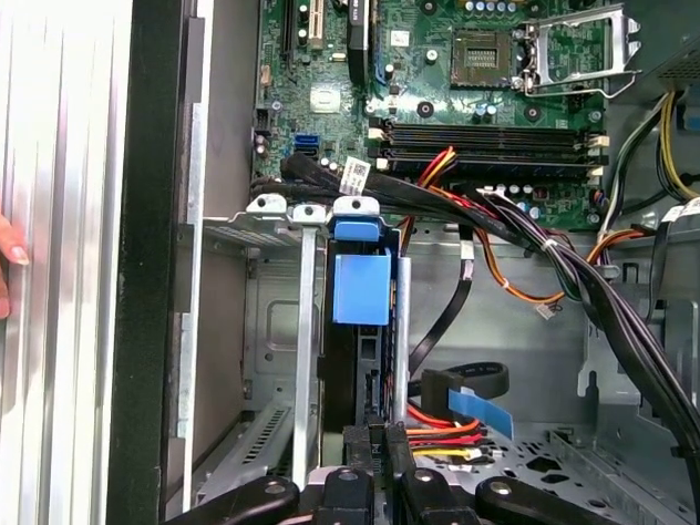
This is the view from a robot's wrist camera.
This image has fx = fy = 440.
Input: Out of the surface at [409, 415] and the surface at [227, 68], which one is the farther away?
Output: That would be the surface at [227, 68].
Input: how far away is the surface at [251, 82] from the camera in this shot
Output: It's 30.4 cm away.
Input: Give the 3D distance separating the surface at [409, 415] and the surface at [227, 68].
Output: Around 21.0 cm.
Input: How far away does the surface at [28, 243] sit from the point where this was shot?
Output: Roughly 33.1 cm.
